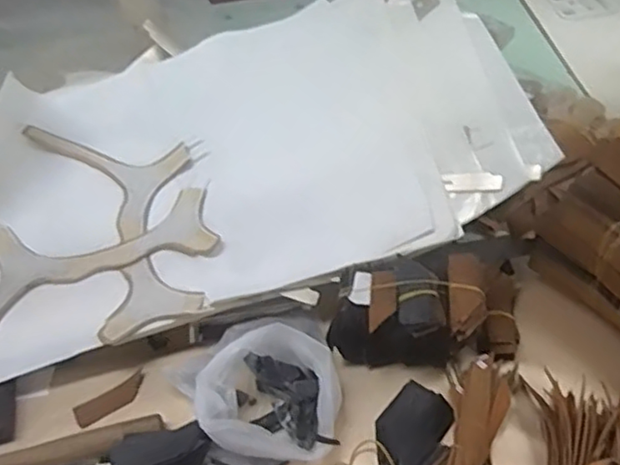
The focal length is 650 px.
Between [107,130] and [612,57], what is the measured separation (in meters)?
0.600

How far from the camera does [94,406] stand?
57.5 cm

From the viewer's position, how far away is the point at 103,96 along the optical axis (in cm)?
75.0

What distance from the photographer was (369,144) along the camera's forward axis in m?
0.640

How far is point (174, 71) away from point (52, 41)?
0.415ft

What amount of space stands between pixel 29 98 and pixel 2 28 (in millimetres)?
80

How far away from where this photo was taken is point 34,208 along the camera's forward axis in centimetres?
67.2

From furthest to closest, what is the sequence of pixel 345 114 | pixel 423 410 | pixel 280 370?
pixel 345 114 > pixel 280 370 > pixel 423 410

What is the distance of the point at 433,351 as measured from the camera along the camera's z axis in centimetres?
54.7

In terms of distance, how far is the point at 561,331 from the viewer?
1.831ft

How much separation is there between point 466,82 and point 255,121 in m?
0.216

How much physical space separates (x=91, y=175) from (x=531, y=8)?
0.601 metres

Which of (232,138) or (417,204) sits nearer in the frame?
(417,204)

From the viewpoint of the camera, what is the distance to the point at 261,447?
499mm

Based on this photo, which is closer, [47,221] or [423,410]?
[423,410]

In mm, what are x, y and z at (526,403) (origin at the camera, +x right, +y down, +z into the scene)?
(184, 145, 522)

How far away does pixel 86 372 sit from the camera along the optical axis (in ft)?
1.992

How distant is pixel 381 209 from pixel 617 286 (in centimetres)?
21.6

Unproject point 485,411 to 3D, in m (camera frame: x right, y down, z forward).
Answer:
(0.140, 0.142, 0.492)

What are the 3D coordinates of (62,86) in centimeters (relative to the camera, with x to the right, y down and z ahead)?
(-26.5, -15.4, 75.8)

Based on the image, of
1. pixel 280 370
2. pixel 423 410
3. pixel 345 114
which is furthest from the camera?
pixel 345 114

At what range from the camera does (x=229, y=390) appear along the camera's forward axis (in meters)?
0.526

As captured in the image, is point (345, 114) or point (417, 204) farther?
point (345, 114)
